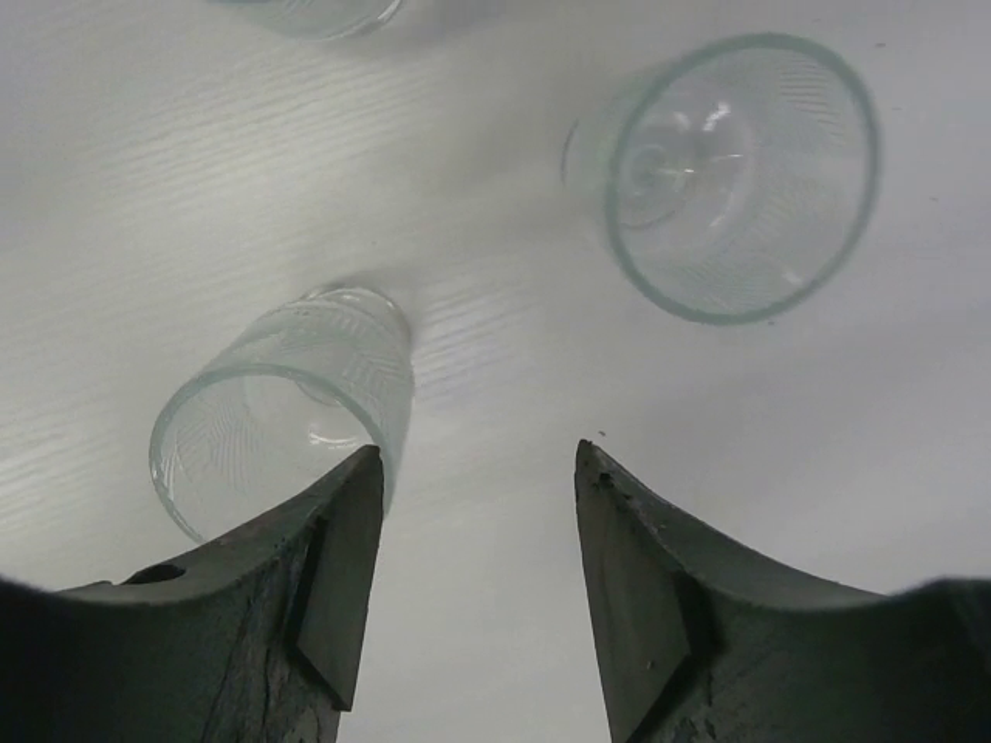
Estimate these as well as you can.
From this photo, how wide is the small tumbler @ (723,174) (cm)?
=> roughly 6.8 cm
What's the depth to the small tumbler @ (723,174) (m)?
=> roughly 0.252 m
